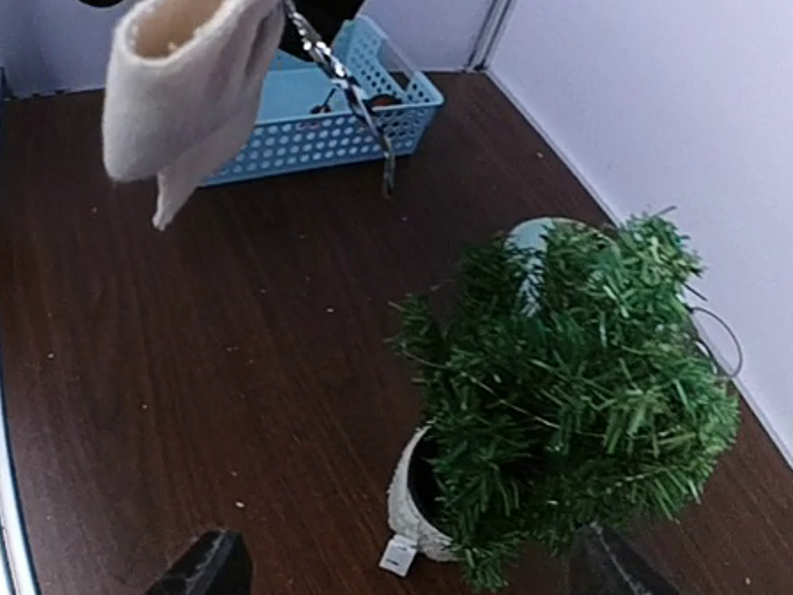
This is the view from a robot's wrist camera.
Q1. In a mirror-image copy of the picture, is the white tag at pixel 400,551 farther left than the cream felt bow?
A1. yes

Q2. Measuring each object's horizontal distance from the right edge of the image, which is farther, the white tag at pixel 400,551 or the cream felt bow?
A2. the cream felt bow

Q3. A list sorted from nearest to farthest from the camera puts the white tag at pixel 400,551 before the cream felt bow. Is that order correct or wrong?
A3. wrong

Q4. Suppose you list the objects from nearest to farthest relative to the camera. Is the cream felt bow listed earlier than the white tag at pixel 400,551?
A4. yes

